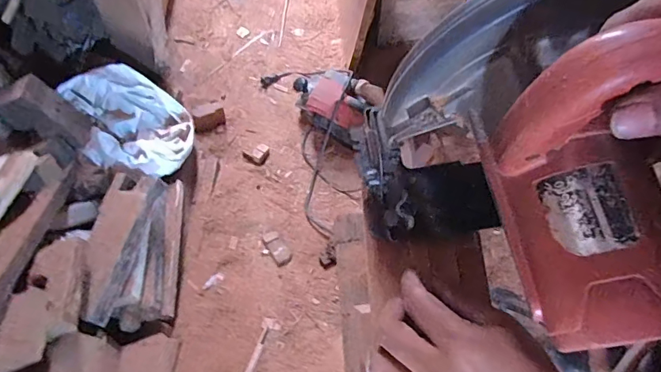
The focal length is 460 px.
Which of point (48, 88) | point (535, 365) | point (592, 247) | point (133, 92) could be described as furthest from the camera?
point (133, 92)

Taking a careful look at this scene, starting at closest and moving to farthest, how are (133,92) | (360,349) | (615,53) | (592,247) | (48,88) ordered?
(615,53) → (592,247) → (360,349) → (48,88) → (133,92)

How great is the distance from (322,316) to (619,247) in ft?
3.203

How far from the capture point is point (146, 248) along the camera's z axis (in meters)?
1.056

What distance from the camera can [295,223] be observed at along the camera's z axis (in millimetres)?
1366

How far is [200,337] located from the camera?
1090mm

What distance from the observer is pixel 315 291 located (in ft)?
4.011

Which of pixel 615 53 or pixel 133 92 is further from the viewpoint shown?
pixel 133 92

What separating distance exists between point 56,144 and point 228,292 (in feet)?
1.920

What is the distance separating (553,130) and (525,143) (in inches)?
0.75

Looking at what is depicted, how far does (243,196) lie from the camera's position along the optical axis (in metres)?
1.409

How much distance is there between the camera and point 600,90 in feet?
0.709

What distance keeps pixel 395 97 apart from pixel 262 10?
1.591 meters

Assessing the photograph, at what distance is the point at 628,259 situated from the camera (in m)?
0.250

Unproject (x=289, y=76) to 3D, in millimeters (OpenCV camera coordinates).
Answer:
(-146, -395, 1640)

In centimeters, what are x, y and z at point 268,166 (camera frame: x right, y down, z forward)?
(-20.3, -6.3, 148.0)

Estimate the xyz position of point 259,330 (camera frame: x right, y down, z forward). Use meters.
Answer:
(-0.176, 0.360, 1.136)

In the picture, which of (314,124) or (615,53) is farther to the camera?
(314,124)

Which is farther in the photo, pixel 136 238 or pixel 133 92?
pixel 133 92

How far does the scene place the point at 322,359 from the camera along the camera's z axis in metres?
1.073

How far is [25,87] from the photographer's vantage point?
3.580ft

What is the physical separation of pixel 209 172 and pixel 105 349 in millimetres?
626

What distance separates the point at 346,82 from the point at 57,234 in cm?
87.7
